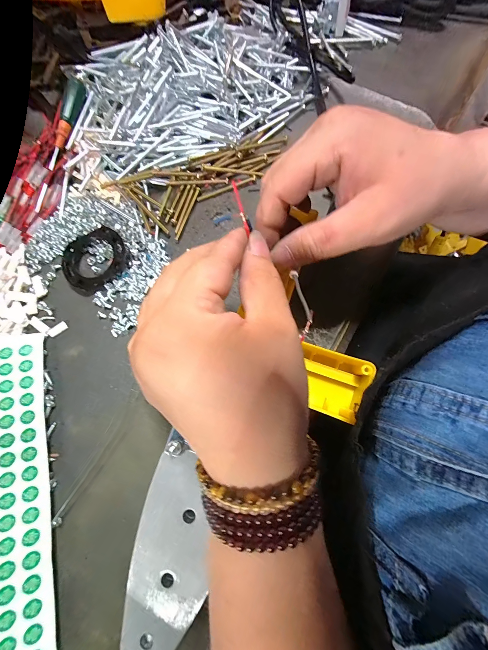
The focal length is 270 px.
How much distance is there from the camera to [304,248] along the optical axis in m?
0.152

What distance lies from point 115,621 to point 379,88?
50.3 centimetres

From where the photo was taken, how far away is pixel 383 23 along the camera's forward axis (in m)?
0.300

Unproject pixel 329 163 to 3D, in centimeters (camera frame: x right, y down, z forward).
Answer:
(4.1, -7.8, 13.0)

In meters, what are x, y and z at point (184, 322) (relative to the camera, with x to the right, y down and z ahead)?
(-0.022, -0.001, 0.098)

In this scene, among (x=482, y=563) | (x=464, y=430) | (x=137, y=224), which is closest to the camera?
(x=482, y=563)

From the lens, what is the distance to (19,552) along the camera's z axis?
17.5cm

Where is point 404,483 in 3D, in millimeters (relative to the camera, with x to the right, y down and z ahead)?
(80, 79, 134)

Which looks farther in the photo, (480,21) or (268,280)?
(480,21)

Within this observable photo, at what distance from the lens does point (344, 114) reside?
127mm

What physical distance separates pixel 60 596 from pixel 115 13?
0.511 meters

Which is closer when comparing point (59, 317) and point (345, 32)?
point (59, 317)

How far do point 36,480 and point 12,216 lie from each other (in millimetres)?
235

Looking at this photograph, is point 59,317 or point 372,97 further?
point 372,97

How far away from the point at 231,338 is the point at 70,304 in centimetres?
20.0

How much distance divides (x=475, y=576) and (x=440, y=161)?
177mm

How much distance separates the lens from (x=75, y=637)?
172 mm

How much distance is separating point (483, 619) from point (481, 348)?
0.101m

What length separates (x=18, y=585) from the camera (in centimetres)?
17.0

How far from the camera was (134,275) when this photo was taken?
9.20 inches

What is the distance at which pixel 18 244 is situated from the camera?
246 millimetres

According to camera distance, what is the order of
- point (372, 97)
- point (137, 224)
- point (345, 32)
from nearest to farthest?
1. point (137, 224)
2. point (372, 97)
3. point (345, 32)

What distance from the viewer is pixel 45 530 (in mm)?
183
